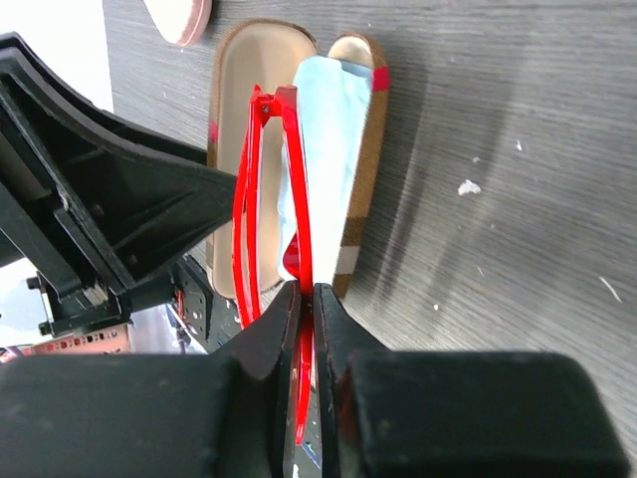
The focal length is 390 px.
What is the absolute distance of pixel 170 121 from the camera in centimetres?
42.4

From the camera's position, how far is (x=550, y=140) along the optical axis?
143mm

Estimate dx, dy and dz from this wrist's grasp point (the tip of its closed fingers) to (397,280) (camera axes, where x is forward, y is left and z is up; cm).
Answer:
(6.6, -4.9, -0.2)

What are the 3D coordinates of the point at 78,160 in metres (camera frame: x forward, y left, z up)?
(0.151, 0.092, 0.032)

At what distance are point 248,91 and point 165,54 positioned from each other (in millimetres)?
267

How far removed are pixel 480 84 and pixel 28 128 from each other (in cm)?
17.0

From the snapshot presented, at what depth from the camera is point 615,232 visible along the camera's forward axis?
0.437 feet

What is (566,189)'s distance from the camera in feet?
0.466

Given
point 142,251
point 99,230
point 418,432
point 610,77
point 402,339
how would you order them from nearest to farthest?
point 418,432, point 610,77, point 99,230, point 142,251, point 402,339

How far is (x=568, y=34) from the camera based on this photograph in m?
0.132

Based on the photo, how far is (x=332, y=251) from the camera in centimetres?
19.6

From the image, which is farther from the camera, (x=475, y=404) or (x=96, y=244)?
(x=96, y=244)

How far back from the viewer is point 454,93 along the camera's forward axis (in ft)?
0.552

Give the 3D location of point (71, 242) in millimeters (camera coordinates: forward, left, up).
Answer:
(167, 104, 0)

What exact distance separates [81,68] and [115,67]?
9.7cm

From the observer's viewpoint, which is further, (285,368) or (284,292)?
(284,292)

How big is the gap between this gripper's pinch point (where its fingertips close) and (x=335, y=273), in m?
0.049

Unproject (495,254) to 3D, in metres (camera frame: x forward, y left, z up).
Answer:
(0.169, -0.079, -0.005)

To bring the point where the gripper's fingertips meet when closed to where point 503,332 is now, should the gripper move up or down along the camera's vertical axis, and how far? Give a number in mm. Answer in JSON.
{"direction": "down", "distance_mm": 22}

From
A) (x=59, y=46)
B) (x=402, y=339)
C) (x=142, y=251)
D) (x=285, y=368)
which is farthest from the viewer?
(x=59, y=46)

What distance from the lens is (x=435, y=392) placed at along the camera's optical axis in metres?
0.032

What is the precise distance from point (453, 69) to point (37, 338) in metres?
0.423

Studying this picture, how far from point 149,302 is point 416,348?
1.166 feet

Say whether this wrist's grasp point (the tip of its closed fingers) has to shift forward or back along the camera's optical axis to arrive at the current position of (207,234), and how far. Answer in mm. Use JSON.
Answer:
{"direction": "forward", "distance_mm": 50}

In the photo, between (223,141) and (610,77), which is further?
(223,141)

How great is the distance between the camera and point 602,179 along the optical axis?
133 millimetres

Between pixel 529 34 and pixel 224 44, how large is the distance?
127 mm
